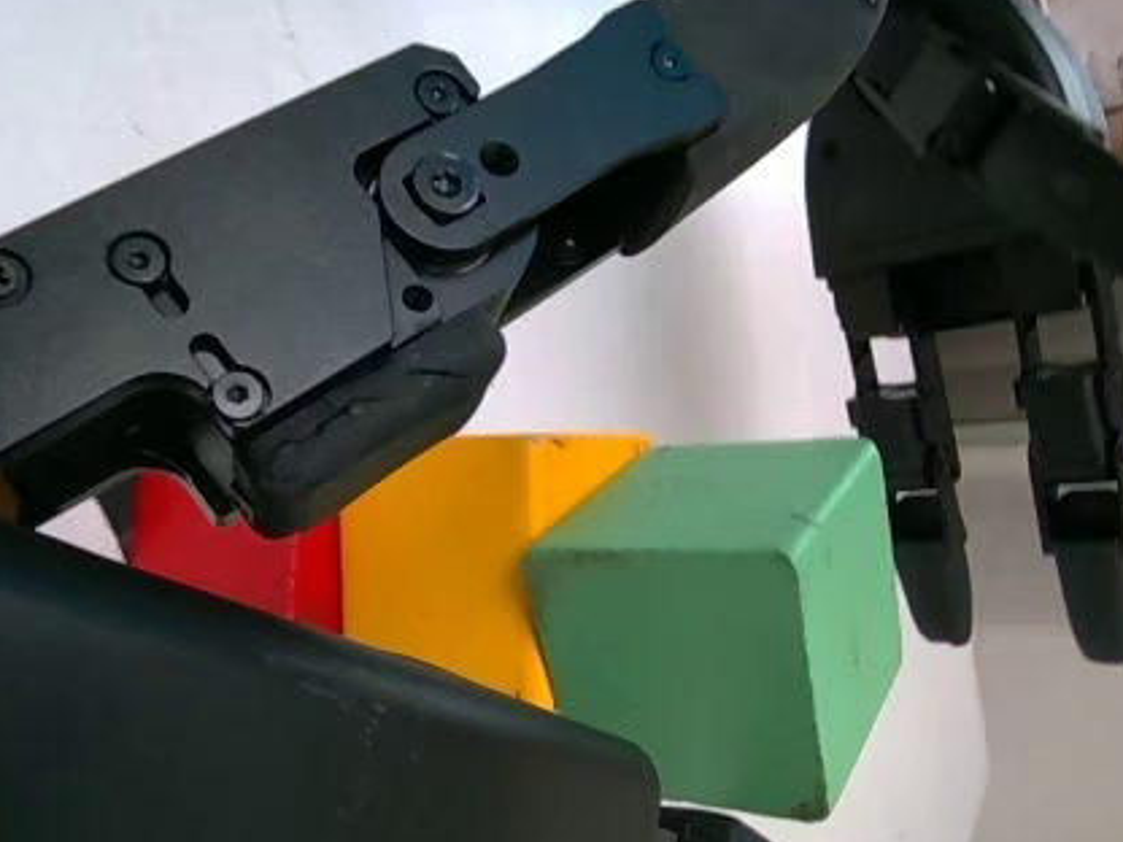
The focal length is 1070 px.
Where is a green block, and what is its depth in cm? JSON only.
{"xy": [719, 619], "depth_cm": 15.8}
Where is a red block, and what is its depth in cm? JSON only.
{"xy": [292, 578], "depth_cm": 19.4}
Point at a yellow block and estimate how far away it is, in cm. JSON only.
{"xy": [435, 543], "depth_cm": 18.9}
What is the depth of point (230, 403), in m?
0.08
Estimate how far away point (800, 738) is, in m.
0.16
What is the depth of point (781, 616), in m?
0.15
